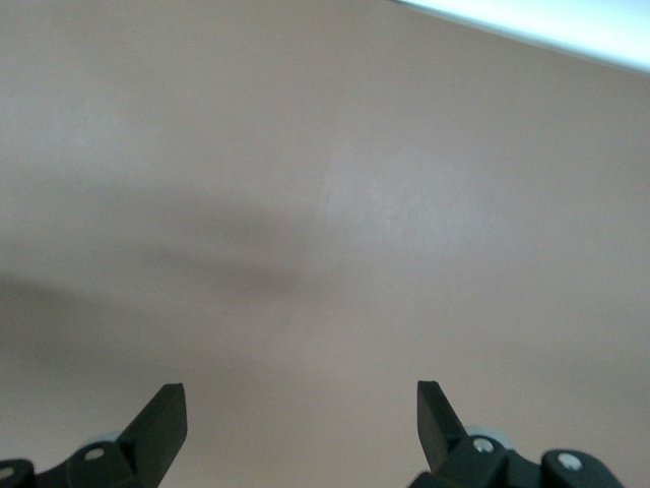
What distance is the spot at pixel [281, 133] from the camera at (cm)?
About 48.7 cm
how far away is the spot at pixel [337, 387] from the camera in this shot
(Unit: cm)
About 52.1 cm
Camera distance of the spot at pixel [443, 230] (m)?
About 0.500 m
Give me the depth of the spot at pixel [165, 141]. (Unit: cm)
About 48.8 cm
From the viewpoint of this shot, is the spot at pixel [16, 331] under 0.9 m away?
Yes
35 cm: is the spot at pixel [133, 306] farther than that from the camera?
Yes
